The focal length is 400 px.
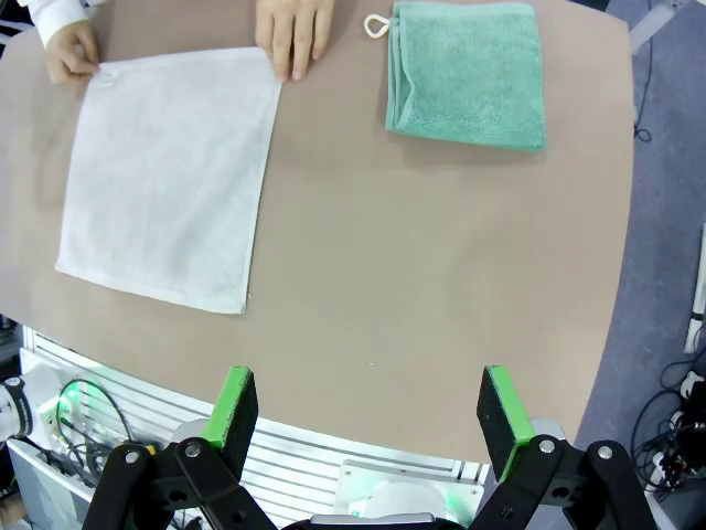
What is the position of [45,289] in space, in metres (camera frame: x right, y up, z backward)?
(-0.524, -0.026, -0.538)

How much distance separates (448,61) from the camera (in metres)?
0.394

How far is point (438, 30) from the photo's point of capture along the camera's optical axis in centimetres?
39.4

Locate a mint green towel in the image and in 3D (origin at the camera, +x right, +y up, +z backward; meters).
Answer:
(469, 72), at (0.126, 0.221, -0.389)

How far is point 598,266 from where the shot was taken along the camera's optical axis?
403mm

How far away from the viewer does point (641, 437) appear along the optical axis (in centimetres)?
122.1

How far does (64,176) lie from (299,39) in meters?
0.435

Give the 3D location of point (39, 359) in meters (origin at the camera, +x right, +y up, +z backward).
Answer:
(-0.742, -0.200, -0.721)

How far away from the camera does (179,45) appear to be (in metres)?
0.467

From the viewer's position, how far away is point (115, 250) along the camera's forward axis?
503 millimetres

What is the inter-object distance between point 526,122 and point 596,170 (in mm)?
106

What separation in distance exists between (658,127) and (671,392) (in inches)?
40.56

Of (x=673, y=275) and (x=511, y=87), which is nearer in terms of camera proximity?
(x=511, y=87)

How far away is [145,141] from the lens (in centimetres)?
48.3

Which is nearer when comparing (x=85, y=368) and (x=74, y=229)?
(x=74, y=229)

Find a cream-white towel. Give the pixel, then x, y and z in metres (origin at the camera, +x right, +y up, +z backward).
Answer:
(171, 170), at (-0.241, 0.137, -0.479)

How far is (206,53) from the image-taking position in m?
0.460

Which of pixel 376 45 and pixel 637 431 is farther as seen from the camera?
pixel 637 431

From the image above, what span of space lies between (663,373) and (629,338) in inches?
9.72
